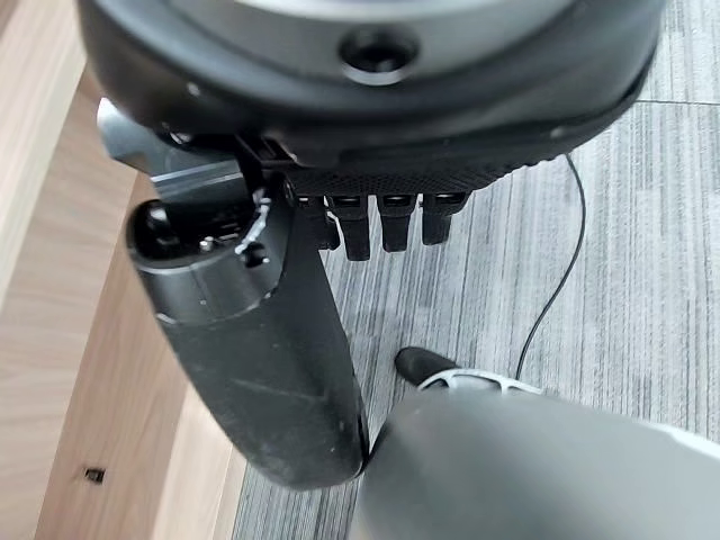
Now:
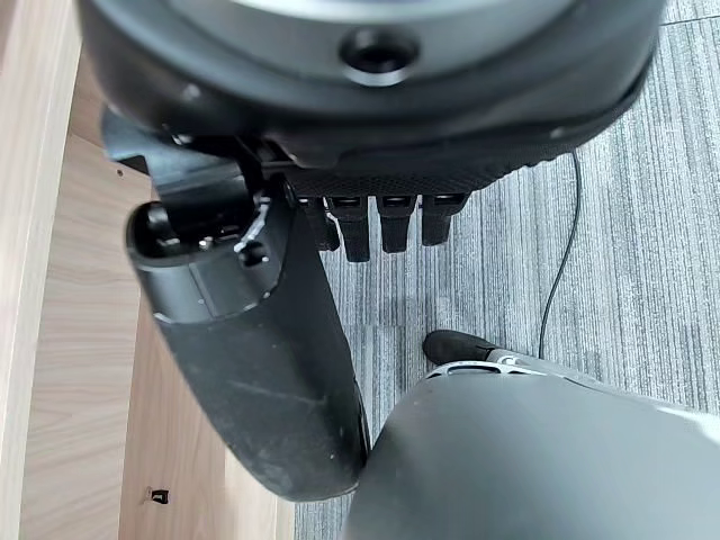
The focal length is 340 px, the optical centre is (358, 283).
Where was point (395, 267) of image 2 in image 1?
[379, 279]
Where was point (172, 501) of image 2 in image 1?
[108, 481]
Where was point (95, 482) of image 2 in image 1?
[27, 450]
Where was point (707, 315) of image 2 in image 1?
[659, 371]
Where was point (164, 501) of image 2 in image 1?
[99, 480]
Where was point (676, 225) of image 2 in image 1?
[644, 284]
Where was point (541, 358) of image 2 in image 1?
hidden
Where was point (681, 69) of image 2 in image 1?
[669, 142]
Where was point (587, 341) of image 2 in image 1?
[549, 378]
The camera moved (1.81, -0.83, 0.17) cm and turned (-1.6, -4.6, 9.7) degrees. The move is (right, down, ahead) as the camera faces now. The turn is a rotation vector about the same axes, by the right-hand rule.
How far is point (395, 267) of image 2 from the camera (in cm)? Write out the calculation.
In image 1: (379, 279)
Lens distortion: small
With the camera's turn undone = (379, 279) rotated by (1.6, 4.6, -9.7) degrees = (405, 264)
Disparity in x = 405 − 395 = 10 px
Pixels from centre = 405 − 358 = 47 px
Depth = (focal length × move right − pixels from centre × move ahead) / disparity = (340 × 1.81 − 47 × 0.17) / 10 = (615.4 − 7.99) / 10 = 607.41 / 10 = 60.7 cm
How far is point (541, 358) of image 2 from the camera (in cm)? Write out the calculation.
In image 1: hidden, so can't triangulate
Depth by eye ≈ 52.9 cm
